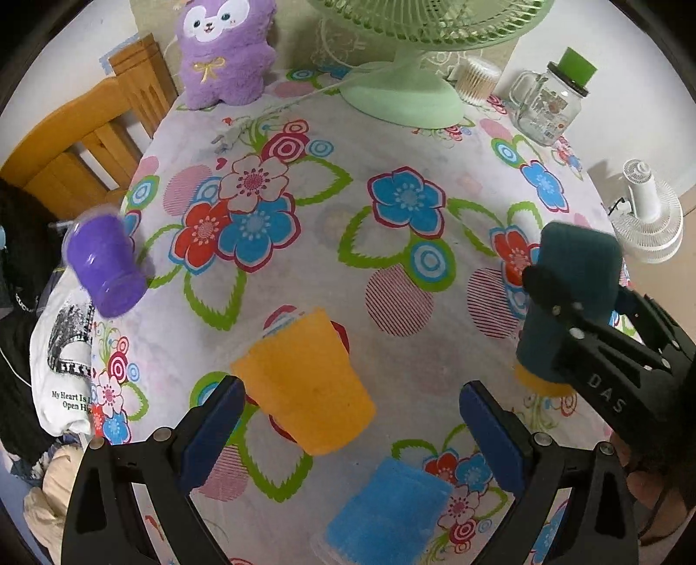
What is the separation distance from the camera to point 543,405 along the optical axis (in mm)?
187

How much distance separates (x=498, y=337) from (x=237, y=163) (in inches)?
11.72

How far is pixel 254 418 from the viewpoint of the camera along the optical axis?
0.17 metres

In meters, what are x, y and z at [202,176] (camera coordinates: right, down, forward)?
(-0.153, -0.131, 0.223)

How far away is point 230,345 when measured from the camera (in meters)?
0.18

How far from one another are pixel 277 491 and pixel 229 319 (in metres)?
0.14

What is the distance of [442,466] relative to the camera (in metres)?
0.17

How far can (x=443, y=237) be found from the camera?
22.1 centimetres

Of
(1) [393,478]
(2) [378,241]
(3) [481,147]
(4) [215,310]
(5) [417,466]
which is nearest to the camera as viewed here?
(1) [393,478]

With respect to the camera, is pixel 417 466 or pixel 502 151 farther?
pixel 502 151

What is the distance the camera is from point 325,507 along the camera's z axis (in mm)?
158

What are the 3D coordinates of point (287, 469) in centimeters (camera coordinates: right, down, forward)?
(-4.6, 12.2, 16.4)

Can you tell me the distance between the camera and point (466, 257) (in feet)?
0.71

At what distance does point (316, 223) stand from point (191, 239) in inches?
4.55

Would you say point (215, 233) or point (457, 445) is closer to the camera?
point (457, 445)

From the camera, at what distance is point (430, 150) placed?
25.2 centimetres

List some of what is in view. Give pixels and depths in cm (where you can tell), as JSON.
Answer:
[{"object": "blue cup", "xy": [387, 513], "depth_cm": 11.5}, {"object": "floral tablecloth", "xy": [391, 244], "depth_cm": 21.5}, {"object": "purple plush toy", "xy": [225, 57]}, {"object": "green lid", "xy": [577, 68]}, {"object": "white fan", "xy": [648, 217]}, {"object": "orange cup", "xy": [310, 383], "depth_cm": 12.7}]

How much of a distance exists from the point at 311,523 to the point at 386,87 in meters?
0.46
